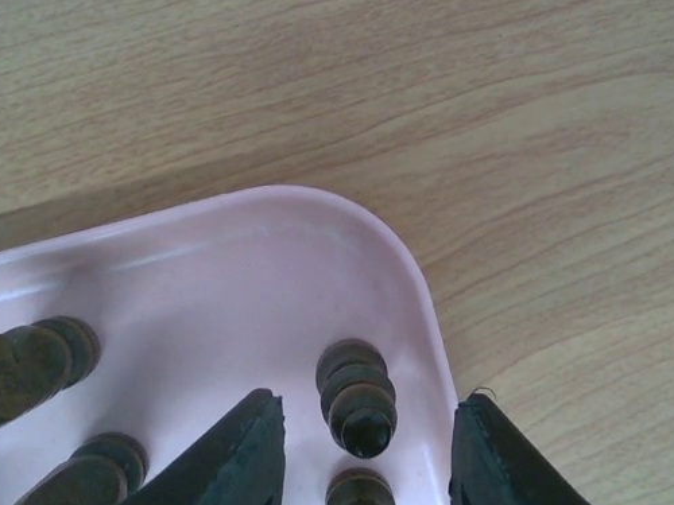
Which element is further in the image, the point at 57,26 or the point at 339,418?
the point at 57,26

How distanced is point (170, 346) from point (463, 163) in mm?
85

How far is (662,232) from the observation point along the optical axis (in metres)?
0.14

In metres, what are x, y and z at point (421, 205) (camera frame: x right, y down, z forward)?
(0.022, -0.012, 0.134)

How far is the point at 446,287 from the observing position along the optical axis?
13.4 cm

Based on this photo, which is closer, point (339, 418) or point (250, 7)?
point (339, 418)

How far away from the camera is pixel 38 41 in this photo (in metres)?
0.13

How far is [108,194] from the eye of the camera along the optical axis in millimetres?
131

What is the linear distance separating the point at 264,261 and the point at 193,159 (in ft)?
0.10

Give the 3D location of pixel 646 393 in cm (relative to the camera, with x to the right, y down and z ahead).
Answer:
(8.2, 3.8, 13.6)

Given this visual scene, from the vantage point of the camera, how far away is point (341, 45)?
13.3 centimetres

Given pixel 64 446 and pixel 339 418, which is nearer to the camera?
pixel 339 418

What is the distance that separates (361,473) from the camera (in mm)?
130

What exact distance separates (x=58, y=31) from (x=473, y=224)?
114 mm

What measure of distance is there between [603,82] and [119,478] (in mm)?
150

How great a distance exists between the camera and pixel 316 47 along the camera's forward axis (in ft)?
0.44

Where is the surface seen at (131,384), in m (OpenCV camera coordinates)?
(-0.049, 0.031, 0.129)

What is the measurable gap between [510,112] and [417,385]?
2.93 inches

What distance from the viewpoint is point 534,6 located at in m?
0.14

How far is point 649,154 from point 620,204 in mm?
16

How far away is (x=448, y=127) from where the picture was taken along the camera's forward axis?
0.13m
